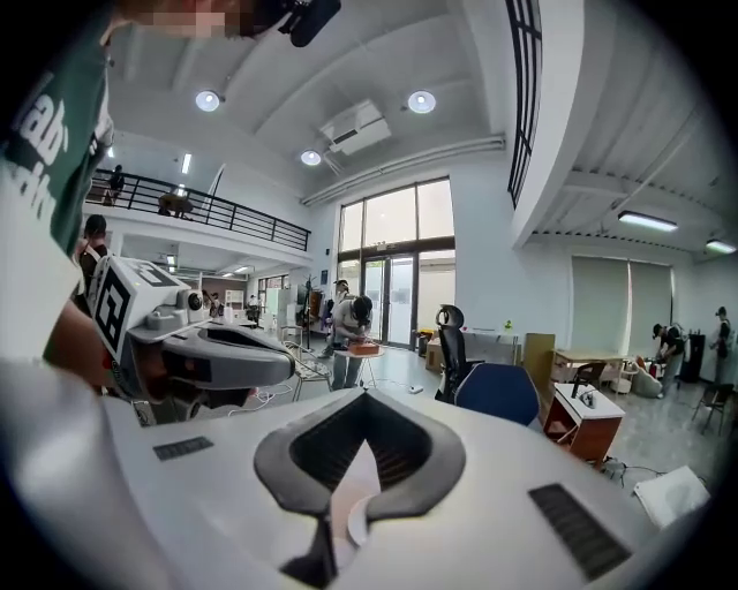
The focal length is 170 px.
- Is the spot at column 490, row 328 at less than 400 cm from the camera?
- Yes
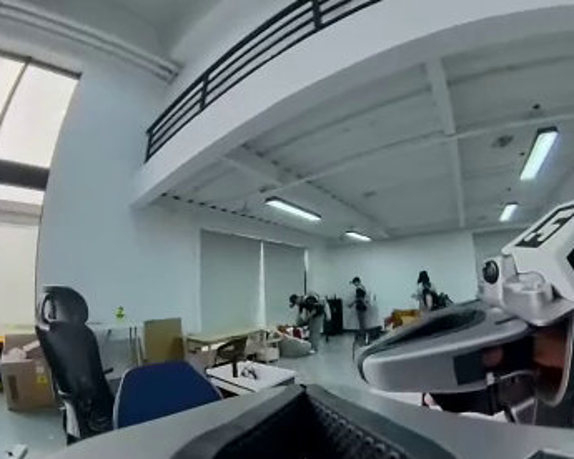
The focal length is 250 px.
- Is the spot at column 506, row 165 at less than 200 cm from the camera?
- No
